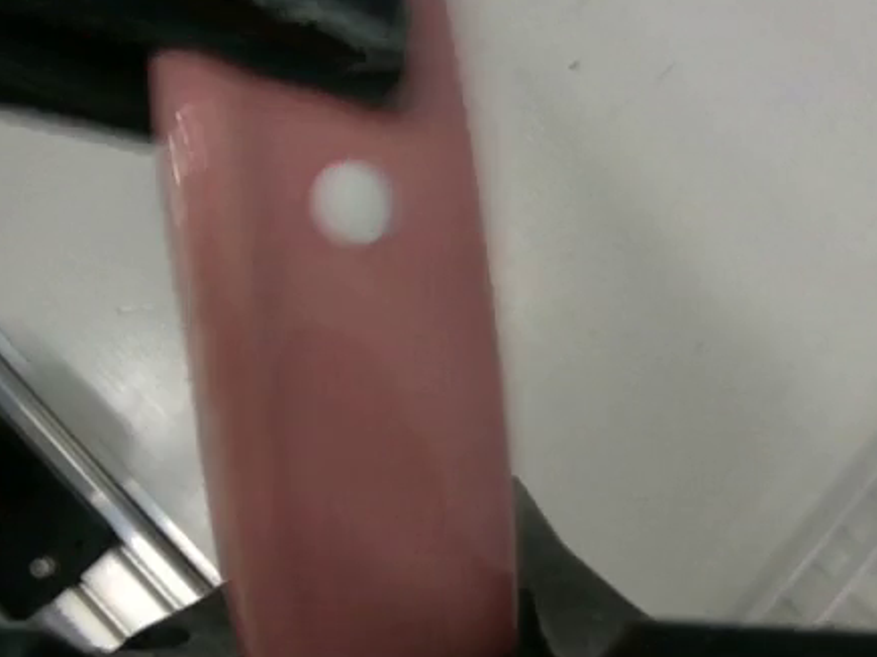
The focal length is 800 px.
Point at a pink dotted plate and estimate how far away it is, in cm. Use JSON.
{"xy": [332, 253], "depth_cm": 6.9}
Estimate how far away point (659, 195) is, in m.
0.453
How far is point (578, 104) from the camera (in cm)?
45.6
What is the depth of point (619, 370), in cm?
44.6
